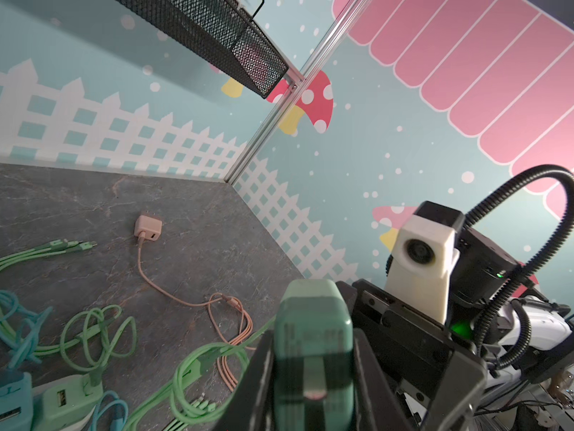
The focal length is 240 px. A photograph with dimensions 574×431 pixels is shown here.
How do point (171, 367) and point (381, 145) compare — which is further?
point (381, 145)

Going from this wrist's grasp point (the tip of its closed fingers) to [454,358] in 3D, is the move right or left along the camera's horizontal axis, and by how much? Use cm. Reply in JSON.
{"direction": "right", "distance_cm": 9.9}

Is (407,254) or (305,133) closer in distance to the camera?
(407,254)

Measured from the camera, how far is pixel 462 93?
24.00 inches

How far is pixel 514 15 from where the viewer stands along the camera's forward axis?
0.544 m

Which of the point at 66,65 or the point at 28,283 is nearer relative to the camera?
the point at 28,283

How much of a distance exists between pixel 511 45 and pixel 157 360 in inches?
39.16

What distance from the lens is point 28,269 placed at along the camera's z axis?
1.193ft

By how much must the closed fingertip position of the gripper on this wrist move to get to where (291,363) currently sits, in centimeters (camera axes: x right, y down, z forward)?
(-0.8, -0.5, -1.8)

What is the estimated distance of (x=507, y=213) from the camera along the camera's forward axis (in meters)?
0.581

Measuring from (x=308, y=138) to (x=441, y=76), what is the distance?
1.409 ft

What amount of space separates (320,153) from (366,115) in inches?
7.30

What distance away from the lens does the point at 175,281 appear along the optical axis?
1.608 feet

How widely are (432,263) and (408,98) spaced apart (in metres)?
0.686

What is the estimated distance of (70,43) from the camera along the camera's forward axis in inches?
16.54

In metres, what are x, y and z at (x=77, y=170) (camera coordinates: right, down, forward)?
(-0.409, -0.084, 0.522)

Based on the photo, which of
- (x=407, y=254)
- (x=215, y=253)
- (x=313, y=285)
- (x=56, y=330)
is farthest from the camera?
(x=215, y=253)

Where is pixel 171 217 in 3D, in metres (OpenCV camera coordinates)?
(-0.268, 0.004, 0.600)

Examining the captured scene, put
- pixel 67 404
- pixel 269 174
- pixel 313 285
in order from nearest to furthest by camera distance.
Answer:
pixel 313 285 < pixel 67 404 < pixel 269 174

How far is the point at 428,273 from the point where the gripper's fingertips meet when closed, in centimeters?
10.7

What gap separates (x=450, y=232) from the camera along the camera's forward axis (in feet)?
0.468

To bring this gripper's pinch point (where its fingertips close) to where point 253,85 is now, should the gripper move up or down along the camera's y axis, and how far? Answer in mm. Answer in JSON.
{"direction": "up", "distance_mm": 307}

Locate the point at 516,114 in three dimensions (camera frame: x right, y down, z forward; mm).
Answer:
(597, -246, 556)

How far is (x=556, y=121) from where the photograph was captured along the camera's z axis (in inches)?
20.48

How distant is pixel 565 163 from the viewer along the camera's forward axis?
0.518 meters

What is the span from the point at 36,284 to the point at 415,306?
463 millimetres

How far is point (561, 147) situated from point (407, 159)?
35.6cm
